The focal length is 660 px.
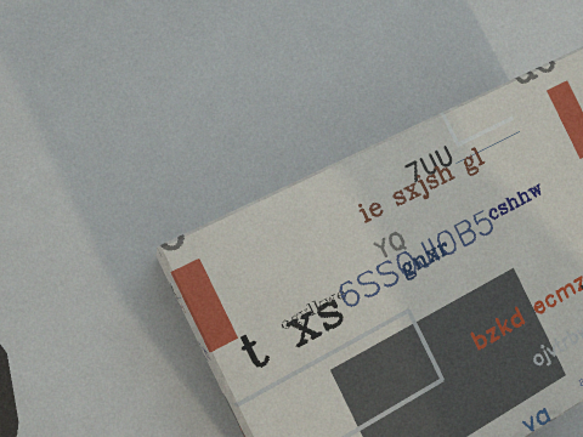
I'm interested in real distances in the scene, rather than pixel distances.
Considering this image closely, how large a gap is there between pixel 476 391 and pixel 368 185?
0.061m

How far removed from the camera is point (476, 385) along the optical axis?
0.171m

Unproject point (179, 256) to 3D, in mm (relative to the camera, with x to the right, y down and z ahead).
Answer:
(-27, 9, 159)

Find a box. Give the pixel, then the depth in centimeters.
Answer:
(442, 270), 17.2 centimeters

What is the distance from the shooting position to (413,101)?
225 millimetres

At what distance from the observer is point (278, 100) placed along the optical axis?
21.5 cm

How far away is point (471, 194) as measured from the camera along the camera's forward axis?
176 millimetres

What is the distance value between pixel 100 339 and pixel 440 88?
139mm

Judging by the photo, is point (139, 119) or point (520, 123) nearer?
point (520, 123)

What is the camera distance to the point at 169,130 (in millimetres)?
206

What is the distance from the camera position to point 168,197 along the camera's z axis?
0.669 ft

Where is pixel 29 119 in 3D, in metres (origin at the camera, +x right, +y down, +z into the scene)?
(-0.079, -0.030, 0.198)

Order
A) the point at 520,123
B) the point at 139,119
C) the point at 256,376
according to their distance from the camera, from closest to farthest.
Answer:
the point at 256,376, the point at 520,123, the point at 139,119

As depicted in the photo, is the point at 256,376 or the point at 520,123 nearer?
the point at 256,376

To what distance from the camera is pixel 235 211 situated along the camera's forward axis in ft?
0.534

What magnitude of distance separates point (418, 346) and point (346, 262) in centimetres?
2.9

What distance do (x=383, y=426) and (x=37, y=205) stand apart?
118 mm

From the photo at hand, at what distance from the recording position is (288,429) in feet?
0.523
